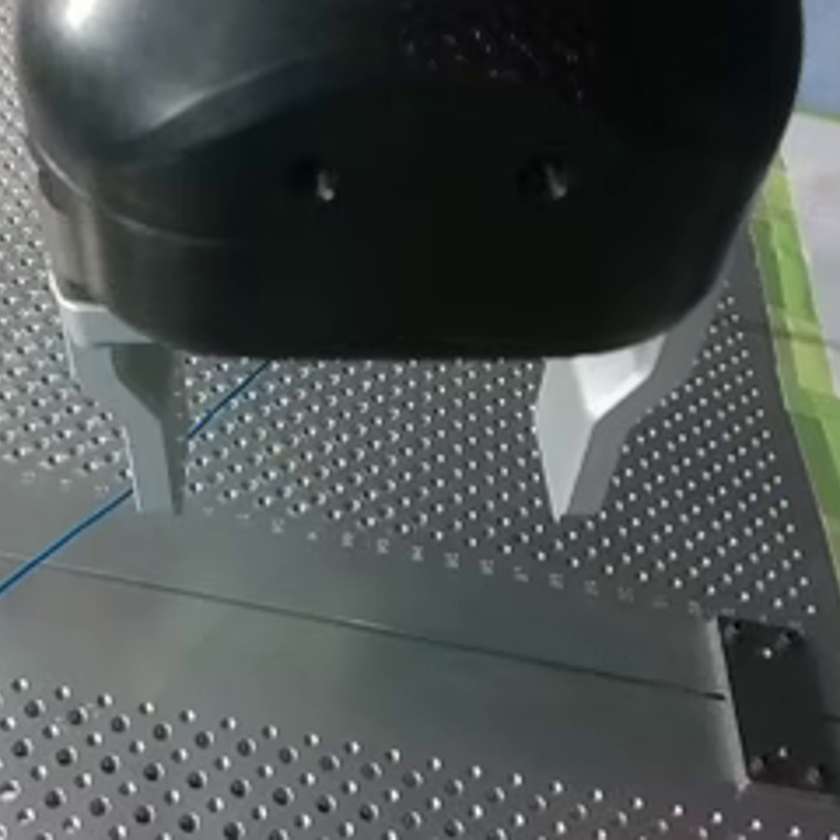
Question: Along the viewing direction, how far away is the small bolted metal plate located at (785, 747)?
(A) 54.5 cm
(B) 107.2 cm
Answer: (A)

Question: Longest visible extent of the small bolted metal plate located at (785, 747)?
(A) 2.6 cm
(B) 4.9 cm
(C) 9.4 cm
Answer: (C)

